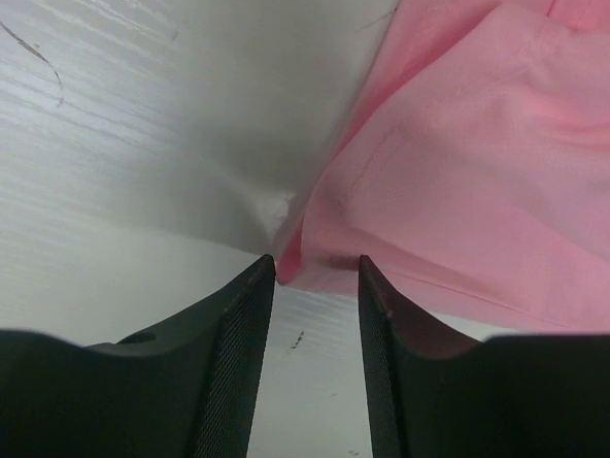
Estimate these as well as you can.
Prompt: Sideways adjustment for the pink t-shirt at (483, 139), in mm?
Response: Roughly 59 mm right.

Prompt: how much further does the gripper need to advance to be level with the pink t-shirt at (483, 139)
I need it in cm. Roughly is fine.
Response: Close to 3 cm.

